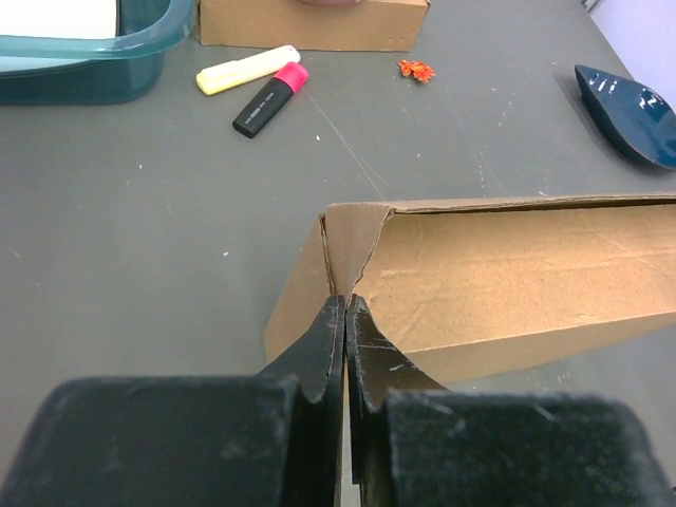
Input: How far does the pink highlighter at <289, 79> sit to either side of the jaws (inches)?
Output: left 2.3
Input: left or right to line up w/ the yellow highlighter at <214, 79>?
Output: left
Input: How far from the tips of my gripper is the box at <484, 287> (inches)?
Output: 2.4
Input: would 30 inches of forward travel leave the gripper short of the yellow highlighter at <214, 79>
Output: no
